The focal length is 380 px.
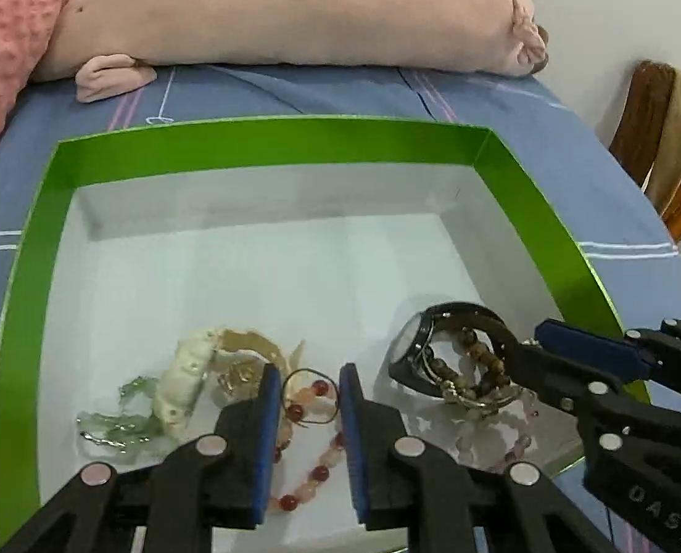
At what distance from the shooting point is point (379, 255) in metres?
0.246

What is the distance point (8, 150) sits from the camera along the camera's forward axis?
23.2cm

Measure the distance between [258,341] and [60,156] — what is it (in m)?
0.148

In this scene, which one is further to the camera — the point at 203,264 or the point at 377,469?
the point at 203,264

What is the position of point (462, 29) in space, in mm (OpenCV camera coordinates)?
(152, -291, 364)

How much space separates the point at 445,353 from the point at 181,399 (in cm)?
14.6

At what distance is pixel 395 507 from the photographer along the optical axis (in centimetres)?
6.5

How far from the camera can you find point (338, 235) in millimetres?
248

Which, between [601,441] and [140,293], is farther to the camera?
[140,293]

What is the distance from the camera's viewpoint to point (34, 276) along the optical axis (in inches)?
5.03

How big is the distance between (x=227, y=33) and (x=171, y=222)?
0.748 ft

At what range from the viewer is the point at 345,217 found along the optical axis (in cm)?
25.8

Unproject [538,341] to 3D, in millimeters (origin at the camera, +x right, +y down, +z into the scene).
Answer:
(96, 31, 164)

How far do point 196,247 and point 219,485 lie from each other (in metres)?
0.178

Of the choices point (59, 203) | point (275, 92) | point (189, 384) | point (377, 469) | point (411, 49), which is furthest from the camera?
point (411, 49)

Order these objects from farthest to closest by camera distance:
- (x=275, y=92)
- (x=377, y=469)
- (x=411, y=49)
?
1. (x=411, y=49)
2. (x=275, y=92)
3. (x=377, y=469)

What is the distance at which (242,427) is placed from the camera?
0.284 ft

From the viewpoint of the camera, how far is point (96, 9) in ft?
0.855

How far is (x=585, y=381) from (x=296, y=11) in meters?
0.382

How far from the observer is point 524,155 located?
0.375 m

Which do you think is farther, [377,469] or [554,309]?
[554,309]

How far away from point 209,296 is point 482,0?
0.448 meters

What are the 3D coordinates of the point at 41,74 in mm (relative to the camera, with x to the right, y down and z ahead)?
(-329, -232, 281)
